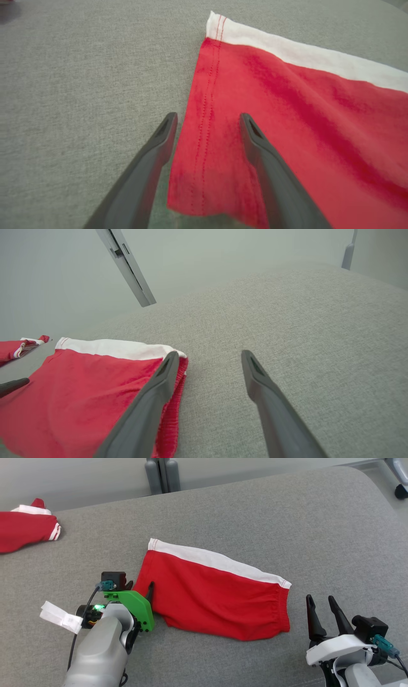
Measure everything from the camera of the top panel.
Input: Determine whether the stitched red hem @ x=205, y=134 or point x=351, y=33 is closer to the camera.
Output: The stitched red hem @ x=205, y=134
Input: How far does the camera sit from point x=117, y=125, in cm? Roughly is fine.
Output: About 11 centimeters
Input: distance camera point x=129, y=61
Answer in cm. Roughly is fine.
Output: About 14 centimeters
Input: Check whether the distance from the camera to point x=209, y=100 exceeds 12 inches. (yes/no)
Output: No
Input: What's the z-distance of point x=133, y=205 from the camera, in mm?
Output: About 56 millimeters
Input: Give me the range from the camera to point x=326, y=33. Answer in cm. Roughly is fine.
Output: About 20 centimeters
